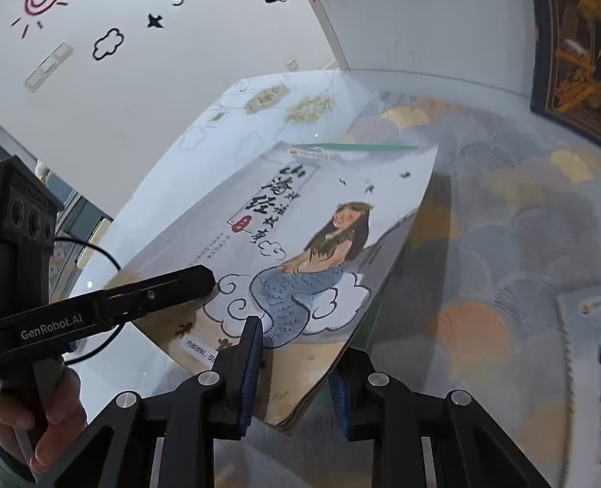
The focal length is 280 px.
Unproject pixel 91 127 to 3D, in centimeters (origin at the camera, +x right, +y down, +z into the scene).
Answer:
(-92.1, -53.5, 88.8)

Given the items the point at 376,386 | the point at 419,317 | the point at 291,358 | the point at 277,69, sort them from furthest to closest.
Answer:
the point at 277,69, the point at 419,317, the point at 291,358, the point at 376,386

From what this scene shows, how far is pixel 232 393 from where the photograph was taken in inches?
2.71

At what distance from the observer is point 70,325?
0.081m

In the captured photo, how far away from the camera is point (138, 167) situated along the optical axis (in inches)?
44.29

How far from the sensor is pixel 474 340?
0.442 feet

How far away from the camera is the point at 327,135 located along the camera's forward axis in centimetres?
29.5

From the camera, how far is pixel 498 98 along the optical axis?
0.230 metres

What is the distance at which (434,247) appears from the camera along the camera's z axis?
177 mm

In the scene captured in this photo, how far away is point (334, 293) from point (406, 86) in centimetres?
30.6

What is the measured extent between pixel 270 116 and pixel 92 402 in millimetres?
468

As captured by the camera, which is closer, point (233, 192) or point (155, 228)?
point (233, 192)

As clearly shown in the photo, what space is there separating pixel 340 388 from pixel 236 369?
3.4 centimetres

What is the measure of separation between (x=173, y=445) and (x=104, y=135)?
135.8cm

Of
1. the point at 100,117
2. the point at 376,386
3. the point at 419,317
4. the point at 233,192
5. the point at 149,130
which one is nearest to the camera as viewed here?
the point at 376,386

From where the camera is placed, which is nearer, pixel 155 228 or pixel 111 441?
pixel 111 441

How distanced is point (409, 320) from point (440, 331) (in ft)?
0.072

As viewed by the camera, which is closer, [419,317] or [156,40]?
[419,317]

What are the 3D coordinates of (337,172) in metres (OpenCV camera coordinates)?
(0.028, -0.055, 0.206)

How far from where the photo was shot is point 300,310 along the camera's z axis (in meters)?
0.125

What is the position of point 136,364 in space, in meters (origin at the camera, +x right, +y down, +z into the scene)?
(-0.172, 0.125, 0.233)

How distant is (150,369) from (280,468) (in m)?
0.161

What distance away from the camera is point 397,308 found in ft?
0.544
